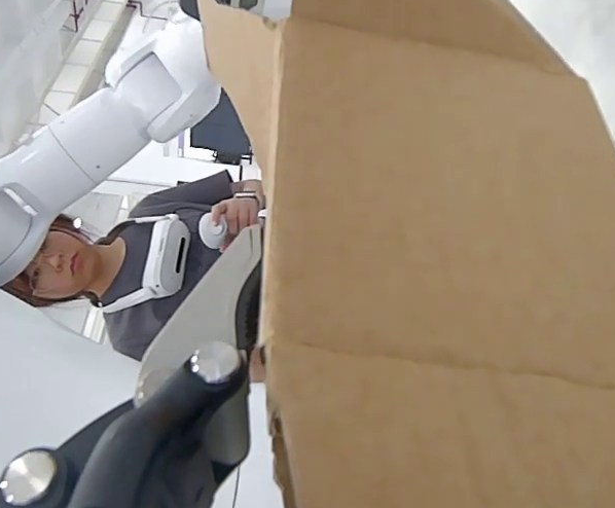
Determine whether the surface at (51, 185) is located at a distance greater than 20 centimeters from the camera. Yes.
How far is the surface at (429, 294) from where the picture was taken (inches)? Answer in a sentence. The surface at (429, 294) has a depth from the camera of 2.9 inches.
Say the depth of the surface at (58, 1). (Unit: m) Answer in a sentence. The surface at (58, 1) is at a depth of 5.970 meters.
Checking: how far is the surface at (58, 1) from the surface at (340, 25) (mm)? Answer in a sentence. The surface at (58, 1) and the surface at (340, 25) sit about 7480 millimeters from each other.
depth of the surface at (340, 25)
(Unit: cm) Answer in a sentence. In this image, the depth of the surface at (340, 25) is roughly 10.2 centimeters.
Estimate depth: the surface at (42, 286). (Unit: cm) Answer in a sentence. From where the picture was taken, the surface at (42, 286) is about 91.3 centimeters away.
